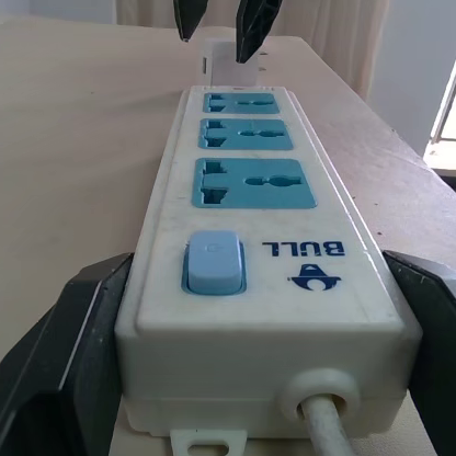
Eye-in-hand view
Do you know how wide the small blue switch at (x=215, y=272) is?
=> 1.2 centimetres
